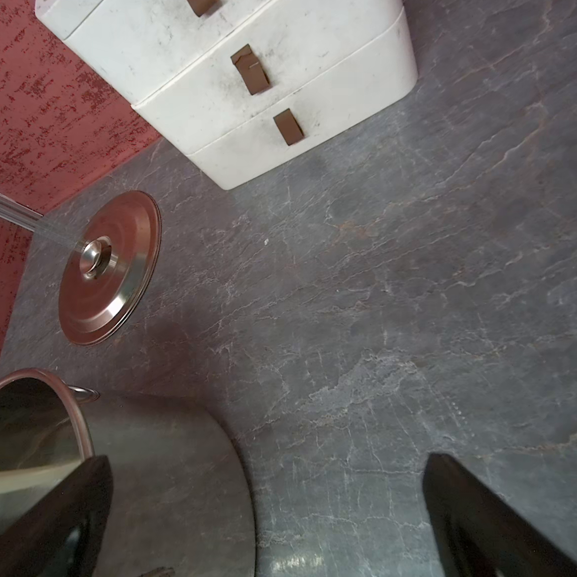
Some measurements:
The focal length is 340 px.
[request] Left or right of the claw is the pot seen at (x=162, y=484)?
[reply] Left, that's it.
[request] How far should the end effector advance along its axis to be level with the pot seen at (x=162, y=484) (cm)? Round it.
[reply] Looks like 9 cm.
